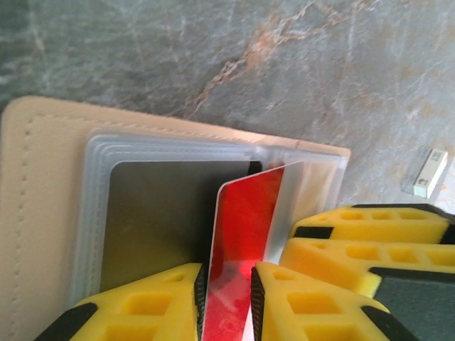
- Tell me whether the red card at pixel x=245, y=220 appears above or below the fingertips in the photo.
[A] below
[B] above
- B
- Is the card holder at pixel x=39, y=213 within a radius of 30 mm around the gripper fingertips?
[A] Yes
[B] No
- B
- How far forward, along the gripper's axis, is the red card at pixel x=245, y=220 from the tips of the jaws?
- 1.1 cm
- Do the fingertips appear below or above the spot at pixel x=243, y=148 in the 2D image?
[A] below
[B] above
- A
